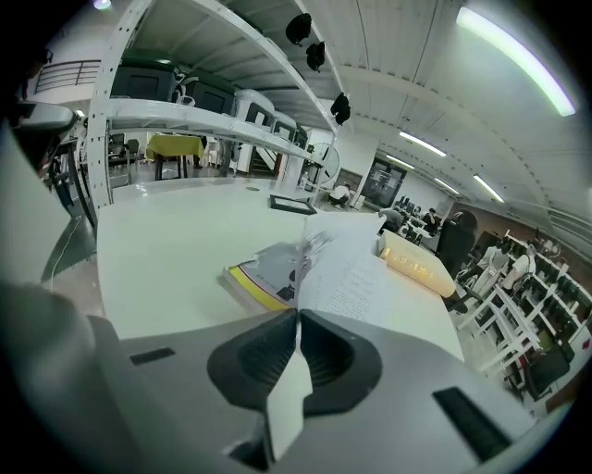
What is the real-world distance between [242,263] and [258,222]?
163 millimetres

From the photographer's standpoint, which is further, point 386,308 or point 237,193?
point 237,193

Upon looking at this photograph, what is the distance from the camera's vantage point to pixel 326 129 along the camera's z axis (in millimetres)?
1323

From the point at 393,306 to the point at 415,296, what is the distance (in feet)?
0.293

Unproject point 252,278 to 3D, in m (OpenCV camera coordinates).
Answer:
(-0.053, 0.043, 0.149)

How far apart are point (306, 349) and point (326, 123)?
1689mm

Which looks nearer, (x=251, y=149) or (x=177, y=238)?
(x=177, y=238)

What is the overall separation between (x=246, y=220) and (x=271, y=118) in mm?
906

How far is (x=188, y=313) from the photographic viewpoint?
104 millimetres

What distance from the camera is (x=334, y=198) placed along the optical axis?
398.3cm

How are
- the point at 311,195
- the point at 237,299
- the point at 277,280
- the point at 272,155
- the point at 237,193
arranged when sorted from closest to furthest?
the point at 237,299, the point at 277,280, the point at 237,193, the point at 311,195, the point at 272,155

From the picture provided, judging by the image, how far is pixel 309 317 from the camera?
0.090 metres

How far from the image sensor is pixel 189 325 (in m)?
0.095

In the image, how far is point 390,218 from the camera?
2.697m

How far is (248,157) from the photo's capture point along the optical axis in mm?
3171

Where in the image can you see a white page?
(351, 272)

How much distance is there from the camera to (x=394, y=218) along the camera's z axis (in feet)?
8.814

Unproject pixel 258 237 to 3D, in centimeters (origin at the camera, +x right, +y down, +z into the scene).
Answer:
(-7.5, -0.4, 25.3)
